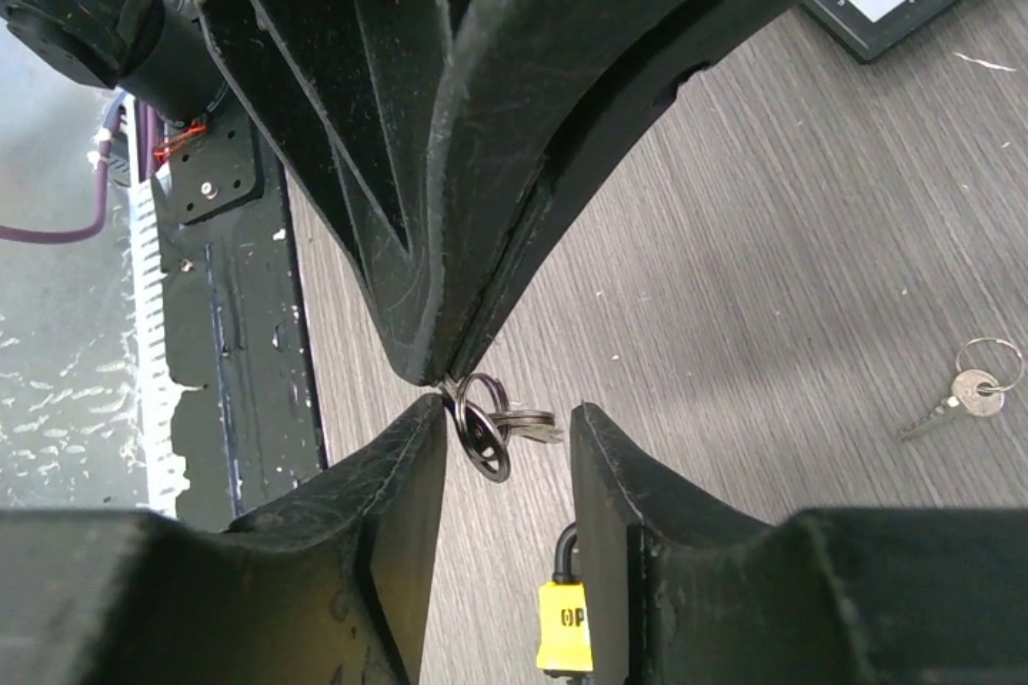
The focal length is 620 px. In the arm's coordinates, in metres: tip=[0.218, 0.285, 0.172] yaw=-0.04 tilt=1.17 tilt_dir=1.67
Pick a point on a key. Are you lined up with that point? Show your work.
Key: pixel (977, 406)
Going straight down, the gripper lands at: (507, 414)
Offset right in the picture: about 0.150 m
Offset up in the picture: about 0.020 m
Picture right, in the arm's axes = (cos(yaw), sin(yaw)) = (cos(-0.04), sin(-0.04)) = (0.999, -0.040)
Picture up, in the arm's axes = (-sin(yaw), cos(yaw)) = (0.040, 0.999)
Move = offset right * picture right + offset up * picture up = 0.150 * (0.999, -0.040) + 0.020 * (0.040, 0.999) = (0.151, 0.014) m
New position = tip + move = (0.218, 0.285) + (0.151, 0.014) = (0.369, 0.299) m
Length of the move = sqrt(0.151^2 + 0.014^2) = 0.152 m
Lined up (within 0.02 m)? 0.152 >= 0.02, so no
